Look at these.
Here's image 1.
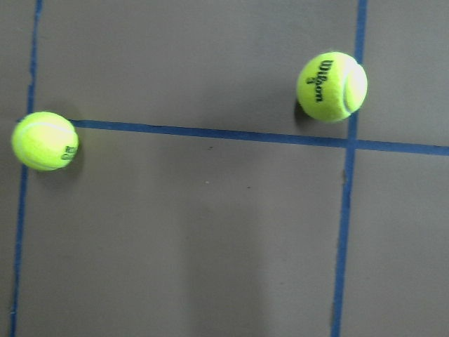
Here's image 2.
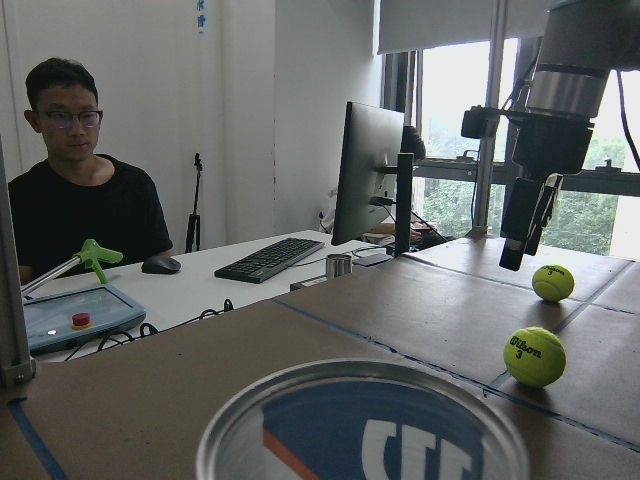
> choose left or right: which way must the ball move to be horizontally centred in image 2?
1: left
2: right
1
